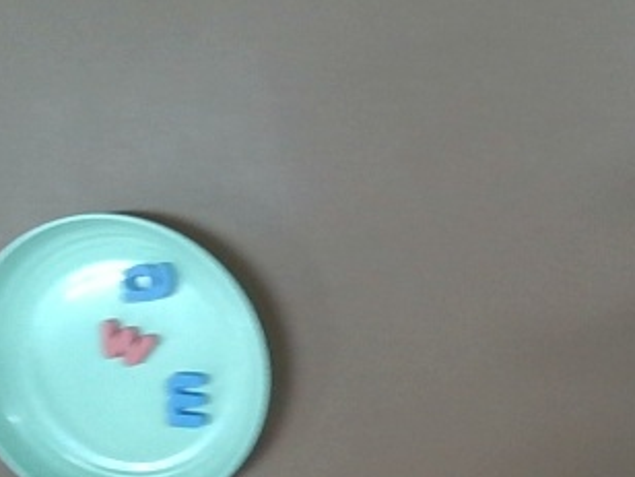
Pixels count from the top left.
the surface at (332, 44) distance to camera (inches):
19.7
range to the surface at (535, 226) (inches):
19.3
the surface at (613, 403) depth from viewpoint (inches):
19.4
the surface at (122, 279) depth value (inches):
21.0
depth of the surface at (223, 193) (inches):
20.6
